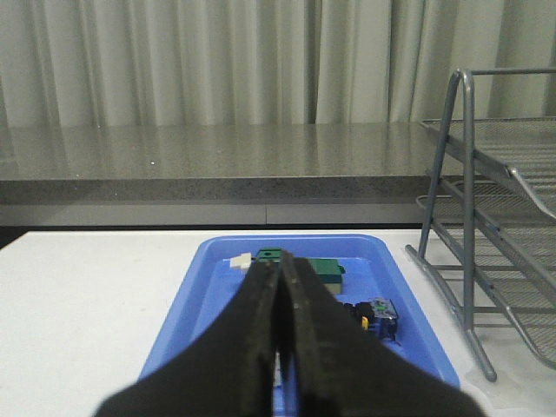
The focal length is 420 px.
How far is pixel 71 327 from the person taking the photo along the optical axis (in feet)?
1.564

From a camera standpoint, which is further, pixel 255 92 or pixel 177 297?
pixel 255 92

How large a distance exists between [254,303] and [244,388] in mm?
31

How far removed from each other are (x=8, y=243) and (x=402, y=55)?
1.032 m

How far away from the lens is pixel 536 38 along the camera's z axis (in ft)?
3.870

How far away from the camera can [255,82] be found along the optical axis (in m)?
1.197

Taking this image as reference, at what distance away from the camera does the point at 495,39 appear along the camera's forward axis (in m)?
1.153

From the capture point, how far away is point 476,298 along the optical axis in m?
0.493

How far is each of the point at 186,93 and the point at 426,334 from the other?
1.035m

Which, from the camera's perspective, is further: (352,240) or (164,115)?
(164,115)

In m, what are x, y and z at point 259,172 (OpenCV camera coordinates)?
(-0.034, -0.029, 0.740)

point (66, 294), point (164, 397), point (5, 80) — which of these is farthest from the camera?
point (5, 80)

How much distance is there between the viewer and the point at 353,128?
1.162 meters

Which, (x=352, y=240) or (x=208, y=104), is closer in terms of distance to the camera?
(x=352, y=240)

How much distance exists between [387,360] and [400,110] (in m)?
1.227

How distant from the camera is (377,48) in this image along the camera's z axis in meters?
1.175

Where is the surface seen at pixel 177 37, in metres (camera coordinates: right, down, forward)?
(-0.287, -0.430, 1.215)

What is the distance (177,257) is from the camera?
2.086 ft

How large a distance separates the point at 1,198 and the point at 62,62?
24.50 inches

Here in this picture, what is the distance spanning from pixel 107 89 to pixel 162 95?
0.157 m

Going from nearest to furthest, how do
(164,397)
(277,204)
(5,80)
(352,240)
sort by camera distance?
(164,397), (352,240), (277,204), (5,80)

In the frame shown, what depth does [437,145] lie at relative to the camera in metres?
0.520

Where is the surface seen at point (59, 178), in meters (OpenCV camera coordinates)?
(-0.366, -0.018, 0.718)
